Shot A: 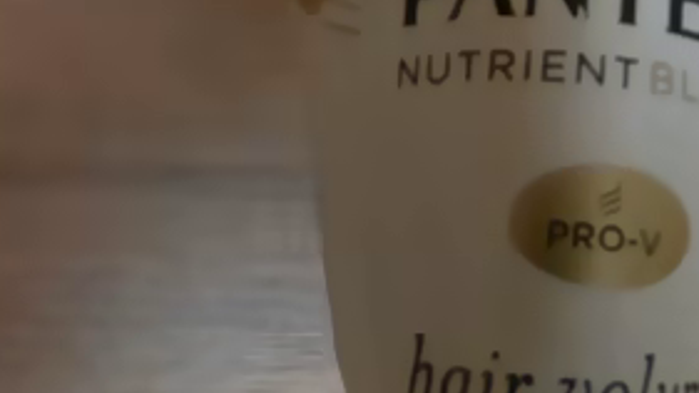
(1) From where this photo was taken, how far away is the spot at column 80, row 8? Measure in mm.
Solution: About 211 millimeters
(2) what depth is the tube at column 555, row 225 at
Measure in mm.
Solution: About 52 millimeters
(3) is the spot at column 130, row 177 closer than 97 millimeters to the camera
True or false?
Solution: False
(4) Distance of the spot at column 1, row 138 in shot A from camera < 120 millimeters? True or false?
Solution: False
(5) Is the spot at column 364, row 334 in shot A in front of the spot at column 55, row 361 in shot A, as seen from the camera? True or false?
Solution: True
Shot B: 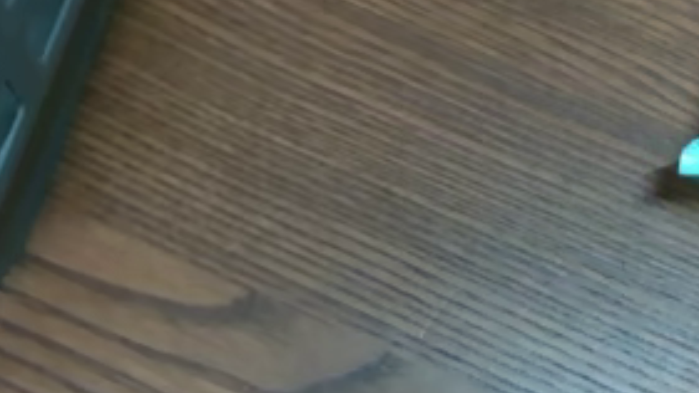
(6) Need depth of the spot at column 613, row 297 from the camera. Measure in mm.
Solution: About 209 millimeters
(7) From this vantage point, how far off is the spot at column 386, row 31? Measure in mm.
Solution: About 243 millimeters
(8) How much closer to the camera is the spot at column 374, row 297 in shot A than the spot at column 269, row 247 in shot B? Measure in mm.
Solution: 160 millimeters
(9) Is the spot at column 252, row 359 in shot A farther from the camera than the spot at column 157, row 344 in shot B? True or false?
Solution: True
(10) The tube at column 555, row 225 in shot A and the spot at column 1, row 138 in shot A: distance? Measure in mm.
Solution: About 200 millimeters
